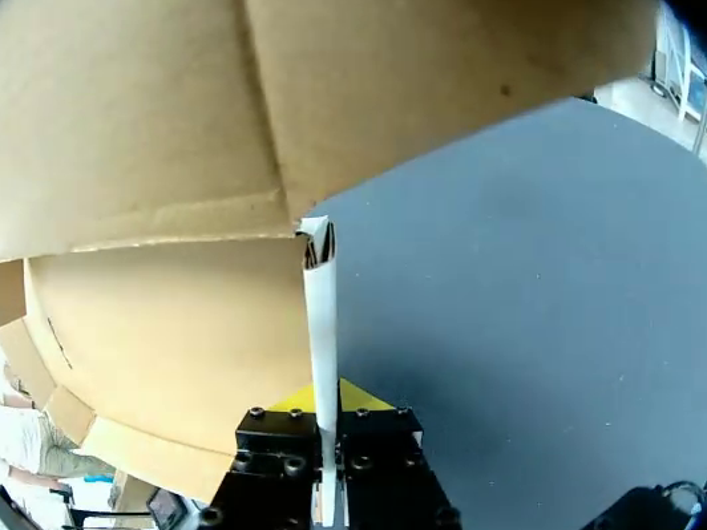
Query: I'd like the distance from the camera to pixel (238, 268).
Result: 103 mm
Query: Given 260 mm, is pixel (154, 396) nearer the camera than that? Return a boolean.
Result: True
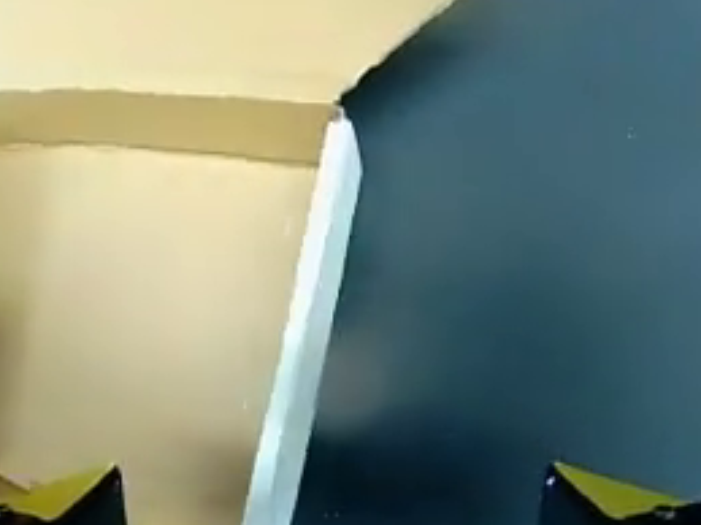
Query: I'd like the distance from the camera to pixel (142, 44).
Result: 158 mm
Query: Given 410 mm, is pixel (242, 474) nearer the camera than that? Return a boolean.
Result: True
